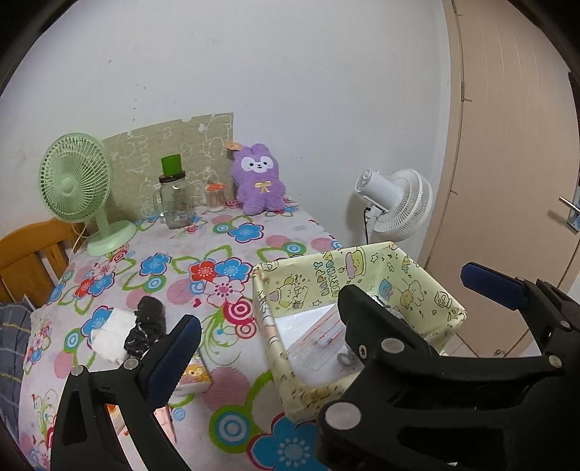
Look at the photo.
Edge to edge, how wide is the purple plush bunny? 11.6 cm, roughly.
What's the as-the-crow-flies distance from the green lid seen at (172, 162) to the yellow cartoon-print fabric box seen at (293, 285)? Best guess: 42.8 cm.
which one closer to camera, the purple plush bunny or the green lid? The green lid is nearer.
